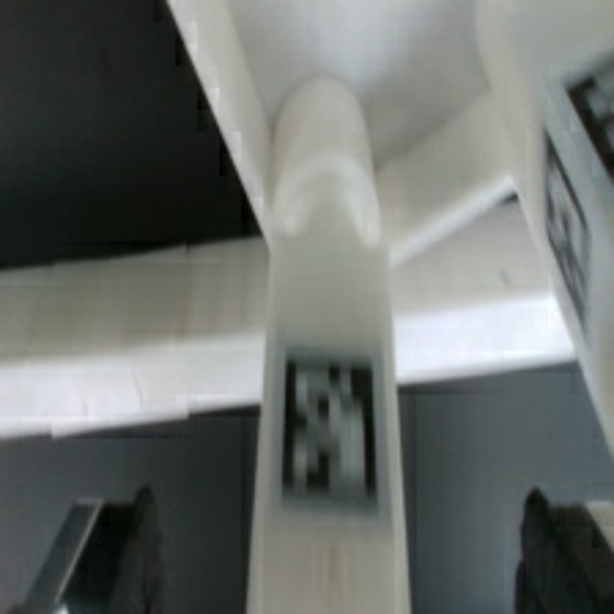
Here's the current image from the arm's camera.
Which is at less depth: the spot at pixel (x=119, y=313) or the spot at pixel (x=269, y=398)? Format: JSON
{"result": "spot at pixel (x=269, y=398)"}
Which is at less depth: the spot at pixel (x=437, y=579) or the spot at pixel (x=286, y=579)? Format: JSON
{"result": "spot at pixel (x=286, y=579)"}
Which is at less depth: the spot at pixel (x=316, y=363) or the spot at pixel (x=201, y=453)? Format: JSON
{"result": "spot at pixel (x=316, y=363)"}
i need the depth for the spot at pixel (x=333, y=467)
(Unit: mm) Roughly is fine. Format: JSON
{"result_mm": 92}
